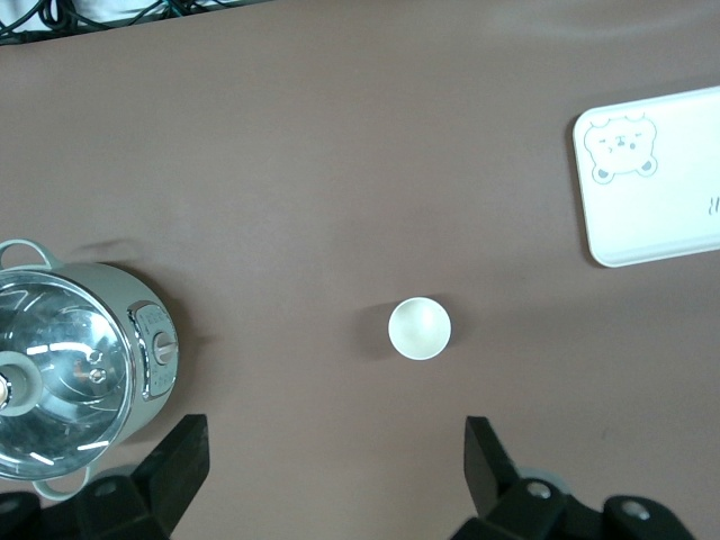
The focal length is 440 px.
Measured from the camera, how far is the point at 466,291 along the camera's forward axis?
619mm

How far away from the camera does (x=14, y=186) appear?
61.2 centimetres

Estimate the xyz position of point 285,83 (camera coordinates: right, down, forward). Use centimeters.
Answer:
(-10.9, -26.6, 60.5)

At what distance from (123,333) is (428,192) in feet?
1.391

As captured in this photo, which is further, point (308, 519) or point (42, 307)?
point (308, 519)

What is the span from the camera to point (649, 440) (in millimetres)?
630

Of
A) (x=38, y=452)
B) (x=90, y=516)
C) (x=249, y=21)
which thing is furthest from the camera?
(x=249, y=21)

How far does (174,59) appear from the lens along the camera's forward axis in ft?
1.979

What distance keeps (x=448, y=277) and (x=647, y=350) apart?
1.011ft

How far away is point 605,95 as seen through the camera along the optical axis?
60.6 centimetres

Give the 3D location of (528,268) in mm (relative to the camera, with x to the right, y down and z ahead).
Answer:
(234, -9, 618)

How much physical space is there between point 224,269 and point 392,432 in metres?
0.336

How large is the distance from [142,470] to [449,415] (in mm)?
564

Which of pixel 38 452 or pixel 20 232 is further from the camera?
pixel 20 232

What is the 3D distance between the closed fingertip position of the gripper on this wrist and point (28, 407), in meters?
0.467

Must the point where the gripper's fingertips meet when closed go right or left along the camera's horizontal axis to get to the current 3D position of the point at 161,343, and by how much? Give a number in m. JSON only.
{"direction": "left", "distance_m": 0.242}

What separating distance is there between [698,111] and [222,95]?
2.181ft

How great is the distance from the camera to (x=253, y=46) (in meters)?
0.603

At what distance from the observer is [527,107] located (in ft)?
1.991

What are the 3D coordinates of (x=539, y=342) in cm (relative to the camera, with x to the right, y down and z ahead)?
(25.2, 9.7, 62.3)

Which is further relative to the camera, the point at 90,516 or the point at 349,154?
the point at 349,154

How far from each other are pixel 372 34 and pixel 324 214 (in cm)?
25.8

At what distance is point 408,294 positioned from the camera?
61.9cm

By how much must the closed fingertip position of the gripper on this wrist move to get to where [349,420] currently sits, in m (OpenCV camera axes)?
(-0.010, 0.147, 0.464)

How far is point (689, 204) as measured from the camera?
611mm

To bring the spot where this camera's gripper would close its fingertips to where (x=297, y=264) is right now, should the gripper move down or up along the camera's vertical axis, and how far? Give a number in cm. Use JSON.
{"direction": "up", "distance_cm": 7.6}

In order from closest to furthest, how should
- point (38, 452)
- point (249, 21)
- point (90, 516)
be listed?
point (90, 516) < point (38, 452) < point (249, 21)
